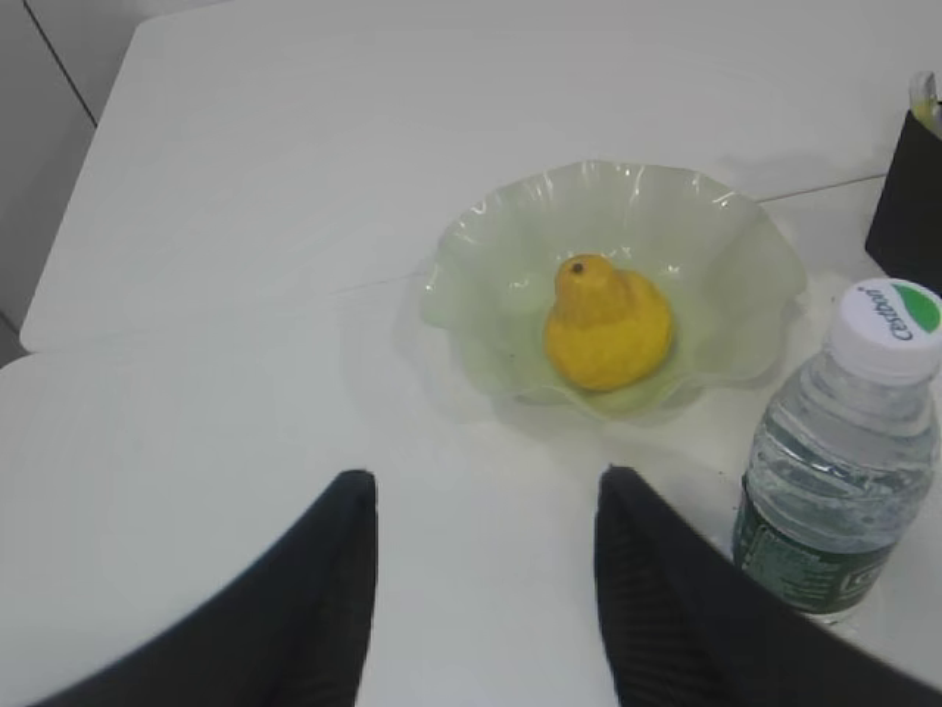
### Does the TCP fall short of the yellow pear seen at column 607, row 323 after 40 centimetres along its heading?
nope

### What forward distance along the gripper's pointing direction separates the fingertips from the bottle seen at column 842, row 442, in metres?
0.12

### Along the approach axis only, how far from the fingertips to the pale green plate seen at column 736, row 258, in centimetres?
34

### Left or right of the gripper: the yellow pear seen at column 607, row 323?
right

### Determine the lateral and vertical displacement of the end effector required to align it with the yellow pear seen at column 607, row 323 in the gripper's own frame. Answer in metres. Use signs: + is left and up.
-0.07, -0.07

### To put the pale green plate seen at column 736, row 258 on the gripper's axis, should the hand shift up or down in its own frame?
down

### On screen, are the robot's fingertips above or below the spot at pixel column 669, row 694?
above

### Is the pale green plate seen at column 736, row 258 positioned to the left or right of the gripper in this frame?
right

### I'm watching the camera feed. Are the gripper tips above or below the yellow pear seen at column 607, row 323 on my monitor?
below

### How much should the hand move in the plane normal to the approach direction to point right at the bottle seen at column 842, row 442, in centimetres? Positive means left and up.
-12, -5

